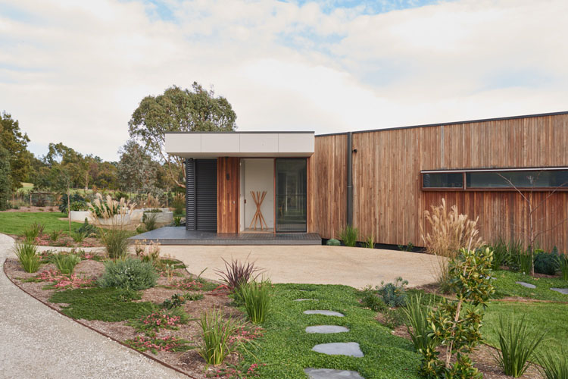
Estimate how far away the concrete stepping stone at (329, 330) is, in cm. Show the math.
Endpoints: (305, 329), (349, 329)
True size ≈ 39.6 cm
Size in the image = 349 - 305 = 44 px
Focal length ≈ 340 px
Depth = focal length · true size / size in the image = 340 · 39.6 / 44 = 306.0 cm
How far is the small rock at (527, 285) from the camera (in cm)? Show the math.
Endpoints: (515, 282), (536, 287)
True size ≈ 31.1 cm
Size in the image = √((536 - 515)² + (287 - 282)²) = 22 px
Depth = focal length · true size / size in the image = 340 · 31.1 / 22 = 480.6 cm
